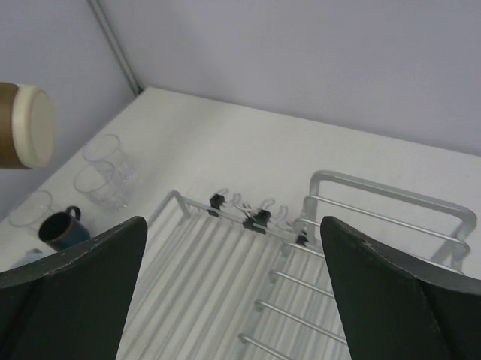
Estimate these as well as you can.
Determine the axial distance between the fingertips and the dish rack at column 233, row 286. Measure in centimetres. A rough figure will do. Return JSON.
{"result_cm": 10}

